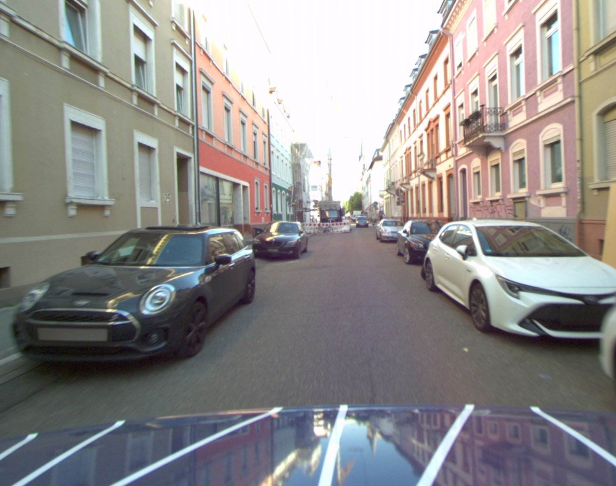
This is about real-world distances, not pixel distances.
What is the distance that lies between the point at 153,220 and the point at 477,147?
12658 mm

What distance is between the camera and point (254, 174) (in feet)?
78.3

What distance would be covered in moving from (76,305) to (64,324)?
277 millimetres

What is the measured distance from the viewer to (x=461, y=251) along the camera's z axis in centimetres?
591

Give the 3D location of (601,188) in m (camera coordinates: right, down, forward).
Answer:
(6.86, -1.26, 7.97)

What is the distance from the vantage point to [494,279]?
14.6ft

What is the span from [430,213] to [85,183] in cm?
2266

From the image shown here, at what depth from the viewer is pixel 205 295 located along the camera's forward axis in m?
4.86

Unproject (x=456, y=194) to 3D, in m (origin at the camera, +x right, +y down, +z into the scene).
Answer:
(8.14, -2.65, 19.40)

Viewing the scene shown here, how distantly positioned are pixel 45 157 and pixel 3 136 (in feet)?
3.03

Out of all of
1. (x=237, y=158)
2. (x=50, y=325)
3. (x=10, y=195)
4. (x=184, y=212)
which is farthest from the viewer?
(x=237, y=158)

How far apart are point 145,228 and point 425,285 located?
8.10 m

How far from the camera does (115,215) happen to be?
32.7 ft

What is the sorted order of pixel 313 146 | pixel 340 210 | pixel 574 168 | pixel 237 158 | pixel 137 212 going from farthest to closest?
pixel 313 146, pixel 340 210, pixel 237 158, pixel 137 212, pixel 574 168

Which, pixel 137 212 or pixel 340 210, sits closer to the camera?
pixel 137 212

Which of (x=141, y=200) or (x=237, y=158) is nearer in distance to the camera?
(x=141, y=200)

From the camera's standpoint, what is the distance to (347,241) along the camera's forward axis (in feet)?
75.9

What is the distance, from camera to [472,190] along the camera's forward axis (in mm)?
17107

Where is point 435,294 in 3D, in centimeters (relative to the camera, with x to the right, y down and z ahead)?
(249, 98, 703)

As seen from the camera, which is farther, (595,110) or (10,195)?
(595,110)

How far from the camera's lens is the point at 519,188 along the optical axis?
497 inches

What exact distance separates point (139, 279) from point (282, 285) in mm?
4981

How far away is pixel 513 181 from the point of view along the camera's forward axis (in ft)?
41.5
